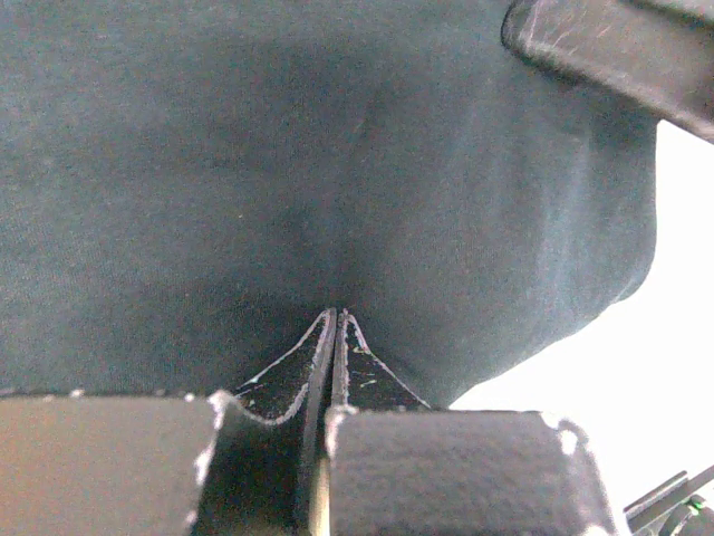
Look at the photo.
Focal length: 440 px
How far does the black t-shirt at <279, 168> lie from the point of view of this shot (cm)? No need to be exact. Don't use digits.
fourteen centimetres
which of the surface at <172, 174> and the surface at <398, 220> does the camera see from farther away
the surface at <398, 220>
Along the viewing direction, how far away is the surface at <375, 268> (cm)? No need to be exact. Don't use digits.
sixteen centimetres
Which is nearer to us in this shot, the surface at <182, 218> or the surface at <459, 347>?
the surface at <182, 218>
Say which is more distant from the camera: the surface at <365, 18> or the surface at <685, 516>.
the surface at <685, 516>
